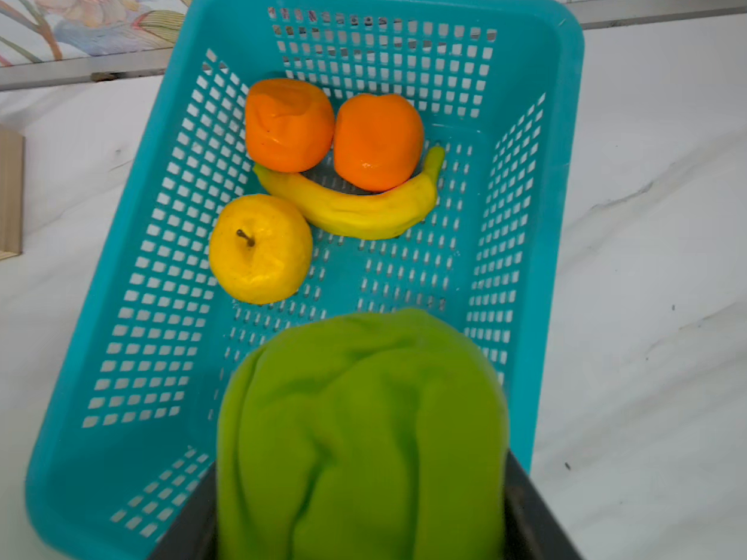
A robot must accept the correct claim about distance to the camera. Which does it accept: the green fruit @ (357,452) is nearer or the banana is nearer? the green fruit is nearer
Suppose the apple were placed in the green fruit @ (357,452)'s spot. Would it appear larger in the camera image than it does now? yes
